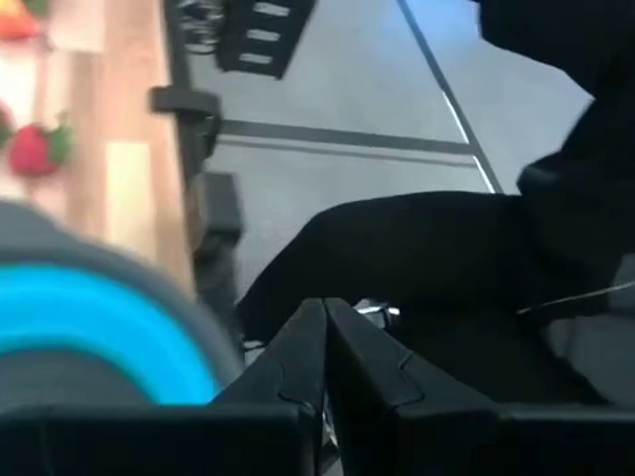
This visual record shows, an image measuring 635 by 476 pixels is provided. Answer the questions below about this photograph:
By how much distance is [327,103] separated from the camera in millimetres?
1737

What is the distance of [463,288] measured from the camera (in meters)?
0.607

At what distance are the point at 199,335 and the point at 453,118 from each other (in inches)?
80.00

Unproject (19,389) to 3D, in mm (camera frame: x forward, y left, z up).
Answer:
(214, 158, -80)

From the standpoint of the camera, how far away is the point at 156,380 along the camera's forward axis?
216mm

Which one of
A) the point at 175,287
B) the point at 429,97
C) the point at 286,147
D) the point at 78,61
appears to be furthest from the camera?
the point at 429,97

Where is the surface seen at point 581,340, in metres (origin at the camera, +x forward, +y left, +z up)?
(0.517, -0.308, -0.120)

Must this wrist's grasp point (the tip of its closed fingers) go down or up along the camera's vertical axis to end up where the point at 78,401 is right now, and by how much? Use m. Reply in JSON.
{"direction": "down", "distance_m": 0.069}

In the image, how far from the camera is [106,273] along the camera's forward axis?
20.3 cm

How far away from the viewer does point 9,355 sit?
0.216 m

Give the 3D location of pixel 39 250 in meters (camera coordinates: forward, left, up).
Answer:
(0.189, 0.129, -0.006)

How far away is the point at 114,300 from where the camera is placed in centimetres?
20.7

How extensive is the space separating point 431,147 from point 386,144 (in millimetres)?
229

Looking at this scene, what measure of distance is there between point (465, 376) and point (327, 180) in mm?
1068

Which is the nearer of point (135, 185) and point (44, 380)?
point (44, 380)

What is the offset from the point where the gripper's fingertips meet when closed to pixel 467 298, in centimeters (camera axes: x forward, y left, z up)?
(49.9, -20.5, -6.4)

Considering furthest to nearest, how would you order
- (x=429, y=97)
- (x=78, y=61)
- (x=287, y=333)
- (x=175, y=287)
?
(x=429, y=97), (x=78, y=61), (x=175, y=287), (x=287, y=333)

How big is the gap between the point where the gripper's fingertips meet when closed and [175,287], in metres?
0.126

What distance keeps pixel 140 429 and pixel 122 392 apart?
0.758 ft

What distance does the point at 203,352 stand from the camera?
0.206 meters

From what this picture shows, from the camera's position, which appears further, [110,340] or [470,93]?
[470,93]

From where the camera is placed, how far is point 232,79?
159.1 cm

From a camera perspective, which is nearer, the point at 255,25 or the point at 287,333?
the point at 287,333

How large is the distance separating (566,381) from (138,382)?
512mm

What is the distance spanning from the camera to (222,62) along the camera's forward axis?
654 millimetres

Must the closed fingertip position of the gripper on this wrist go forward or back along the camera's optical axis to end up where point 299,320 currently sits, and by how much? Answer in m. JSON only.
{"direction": "back", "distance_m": 0.020}

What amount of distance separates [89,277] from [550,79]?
298.6 cm
